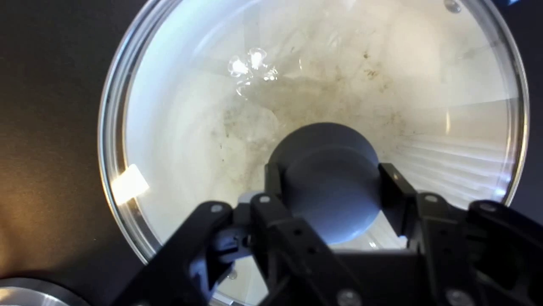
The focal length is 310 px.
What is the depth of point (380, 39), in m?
0.250
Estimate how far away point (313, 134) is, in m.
0.169
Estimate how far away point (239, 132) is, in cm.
27.6
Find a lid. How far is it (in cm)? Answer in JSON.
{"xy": [236, 70], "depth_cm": 25.9}
